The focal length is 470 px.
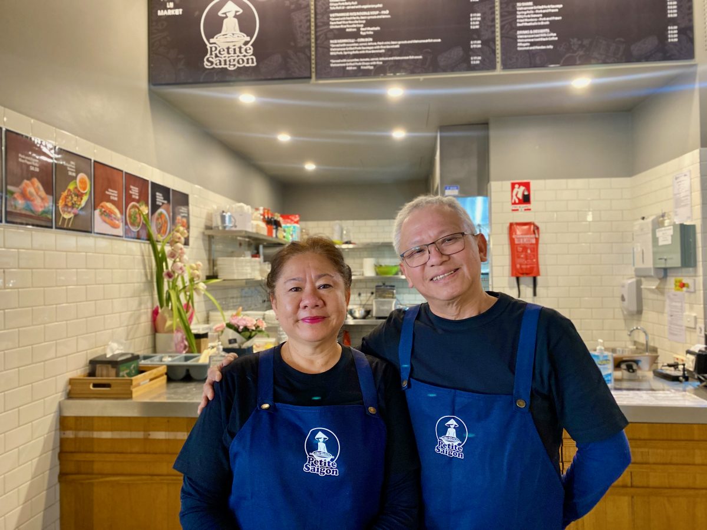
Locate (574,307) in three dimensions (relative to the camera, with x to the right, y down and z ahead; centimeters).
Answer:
(185, 35, 392)

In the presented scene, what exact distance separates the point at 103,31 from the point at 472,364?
107 inches

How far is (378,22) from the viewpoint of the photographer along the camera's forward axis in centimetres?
297

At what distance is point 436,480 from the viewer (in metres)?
1.29

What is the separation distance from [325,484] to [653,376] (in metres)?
2.51

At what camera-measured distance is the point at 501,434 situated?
1255mm

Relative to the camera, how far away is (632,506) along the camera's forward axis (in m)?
2.26

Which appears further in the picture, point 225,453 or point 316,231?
point 316,231

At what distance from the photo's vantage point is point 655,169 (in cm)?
348

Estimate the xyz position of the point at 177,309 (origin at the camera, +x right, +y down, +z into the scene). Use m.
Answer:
(-1.15, 0.29, 3.07)

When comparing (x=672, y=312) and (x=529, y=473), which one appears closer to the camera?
(x=529, y=473)

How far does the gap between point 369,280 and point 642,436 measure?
14.6ft

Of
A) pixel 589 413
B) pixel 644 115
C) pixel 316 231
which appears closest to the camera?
pixel 589 413

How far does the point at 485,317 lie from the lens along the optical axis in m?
1.35

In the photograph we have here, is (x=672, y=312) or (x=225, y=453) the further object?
(x=672, y=312)

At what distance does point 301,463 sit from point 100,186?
208 cm

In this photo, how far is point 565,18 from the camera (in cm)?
291

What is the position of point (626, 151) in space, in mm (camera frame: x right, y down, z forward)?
(2274, -949, 3896)

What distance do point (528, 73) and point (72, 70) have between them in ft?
8.66

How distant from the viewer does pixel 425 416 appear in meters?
1.32

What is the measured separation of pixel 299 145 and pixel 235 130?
795mm

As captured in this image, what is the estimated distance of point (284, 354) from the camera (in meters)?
1.41

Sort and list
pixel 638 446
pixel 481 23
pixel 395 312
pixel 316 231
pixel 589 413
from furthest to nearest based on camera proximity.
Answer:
pixel 316 231
pixel 481 23
pixel 638 446
pixel 395 312
pixel 589 413
